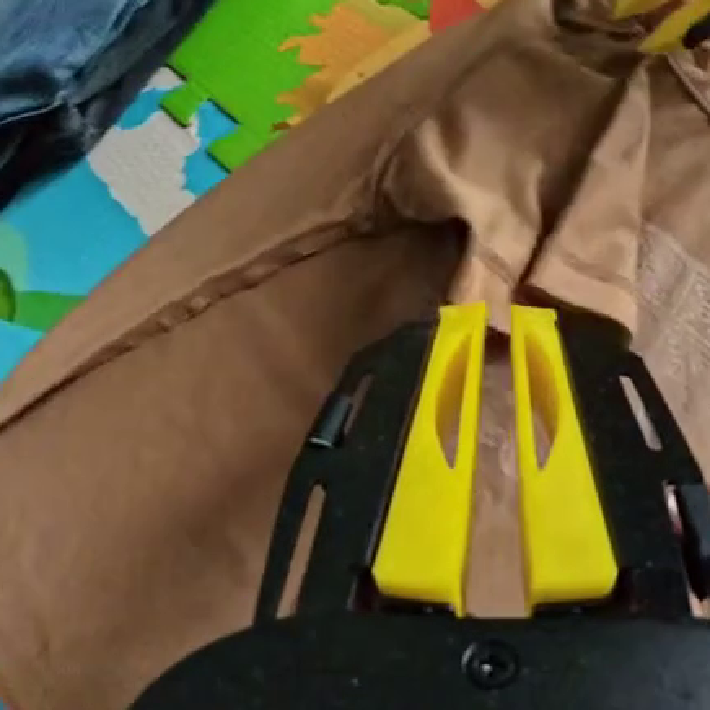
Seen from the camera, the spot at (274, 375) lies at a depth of 0.289 m.
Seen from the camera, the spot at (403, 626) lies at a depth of 0.055 m.
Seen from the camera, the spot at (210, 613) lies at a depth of 0.270 m.
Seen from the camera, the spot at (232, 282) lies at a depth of 0.308 m.
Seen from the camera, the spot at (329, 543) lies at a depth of 0.073 m.
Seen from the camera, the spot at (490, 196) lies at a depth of 0.269 m.
